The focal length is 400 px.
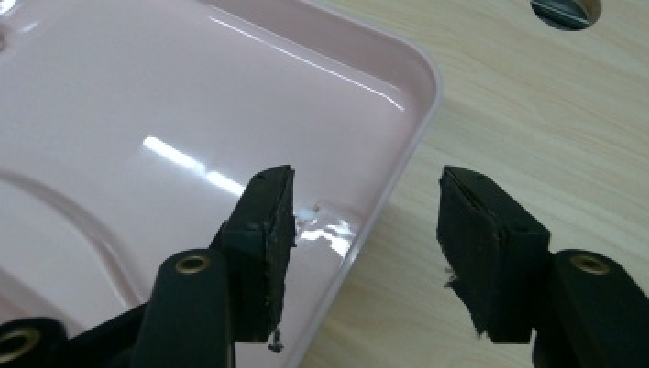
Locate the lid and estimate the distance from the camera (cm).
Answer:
(129,108), 26.8 cm

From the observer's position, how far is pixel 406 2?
0.29 m

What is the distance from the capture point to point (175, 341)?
0.06m

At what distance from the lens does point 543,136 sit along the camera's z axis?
249 mm

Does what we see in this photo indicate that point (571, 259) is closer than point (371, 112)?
Yes

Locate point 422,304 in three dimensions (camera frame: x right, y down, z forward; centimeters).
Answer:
(5.5, 6.8, 22.3)

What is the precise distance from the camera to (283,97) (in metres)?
0.26

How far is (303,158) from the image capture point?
24.9 centimetres

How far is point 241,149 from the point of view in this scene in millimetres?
253

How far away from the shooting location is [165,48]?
0.28 meters

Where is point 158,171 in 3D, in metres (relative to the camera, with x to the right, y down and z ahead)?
(-0.105, -0.008, 0.252)

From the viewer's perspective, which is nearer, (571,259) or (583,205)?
(571,259)

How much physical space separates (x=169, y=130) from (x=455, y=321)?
8.26 inches

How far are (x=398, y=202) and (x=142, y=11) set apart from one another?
0.23m

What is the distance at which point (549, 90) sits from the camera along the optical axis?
0.26 metres

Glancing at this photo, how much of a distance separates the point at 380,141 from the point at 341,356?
4.99 inches

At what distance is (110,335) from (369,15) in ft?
0.90

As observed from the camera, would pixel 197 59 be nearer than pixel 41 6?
Yes
